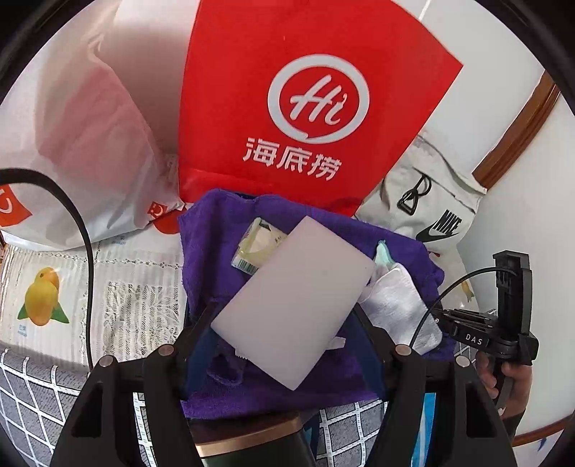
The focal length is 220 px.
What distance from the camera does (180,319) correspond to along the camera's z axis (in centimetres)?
17.7

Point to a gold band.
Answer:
(251, 438)

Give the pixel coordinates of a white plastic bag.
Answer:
(72, 144)

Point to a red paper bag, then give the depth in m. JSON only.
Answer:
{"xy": [309, 108], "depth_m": 0.155}

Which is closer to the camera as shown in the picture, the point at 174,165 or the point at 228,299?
the point at 228,299

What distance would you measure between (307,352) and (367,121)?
0.190 metres

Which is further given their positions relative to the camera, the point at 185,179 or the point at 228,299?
the point at 185,179

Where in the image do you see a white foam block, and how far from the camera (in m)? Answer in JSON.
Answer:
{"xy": [293, 305], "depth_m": 0.103}

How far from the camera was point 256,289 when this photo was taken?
10.5 cm

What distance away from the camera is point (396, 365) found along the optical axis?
0.218 ft

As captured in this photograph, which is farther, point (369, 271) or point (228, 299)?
point (228, 299)

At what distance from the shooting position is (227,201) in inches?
8.69

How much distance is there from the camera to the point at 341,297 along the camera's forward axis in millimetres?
107

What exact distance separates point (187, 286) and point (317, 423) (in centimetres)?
17.4

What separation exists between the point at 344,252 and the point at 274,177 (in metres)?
0.134

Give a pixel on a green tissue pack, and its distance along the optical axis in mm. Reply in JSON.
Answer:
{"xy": [257, 246], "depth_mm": 205}

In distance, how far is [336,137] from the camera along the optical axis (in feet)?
0.591

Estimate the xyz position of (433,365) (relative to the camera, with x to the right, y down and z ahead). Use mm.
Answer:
(60, 46, 64)

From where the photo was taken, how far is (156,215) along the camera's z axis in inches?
8.32

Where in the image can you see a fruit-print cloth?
(54, 295)

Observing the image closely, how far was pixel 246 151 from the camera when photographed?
7.50 inches

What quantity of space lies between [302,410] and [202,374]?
0.106 meters

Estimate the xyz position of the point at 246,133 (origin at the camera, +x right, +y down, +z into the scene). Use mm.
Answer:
(-33, -102, 174)
